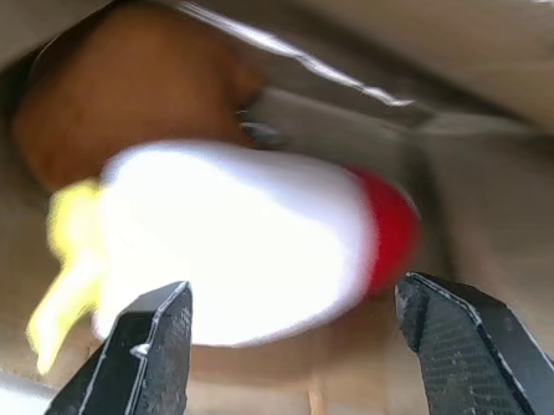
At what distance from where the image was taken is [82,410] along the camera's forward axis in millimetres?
61

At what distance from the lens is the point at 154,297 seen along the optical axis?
8.6 cm

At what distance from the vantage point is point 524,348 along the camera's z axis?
0.227ft

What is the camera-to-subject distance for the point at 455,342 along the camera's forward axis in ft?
0.26

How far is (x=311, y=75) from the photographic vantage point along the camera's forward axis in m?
0.23

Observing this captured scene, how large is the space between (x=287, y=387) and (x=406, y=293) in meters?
0.07

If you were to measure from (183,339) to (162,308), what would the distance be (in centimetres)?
1.8

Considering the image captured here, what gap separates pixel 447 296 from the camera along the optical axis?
0.274 feet

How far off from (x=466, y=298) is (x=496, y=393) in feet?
0.06

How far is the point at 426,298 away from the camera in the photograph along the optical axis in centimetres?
9.2

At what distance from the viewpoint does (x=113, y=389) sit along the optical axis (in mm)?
63

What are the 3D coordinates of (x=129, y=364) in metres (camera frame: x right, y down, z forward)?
(-0.021, 0.022, 0.067)

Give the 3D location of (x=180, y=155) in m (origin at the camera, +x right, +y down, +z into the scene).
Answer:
(-0.026, -0.014, 0.133)

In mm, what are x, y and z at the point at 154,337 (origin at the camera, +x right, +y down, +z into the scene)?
(-18, 20, 72)

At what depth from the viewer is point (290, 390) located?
15.5cm
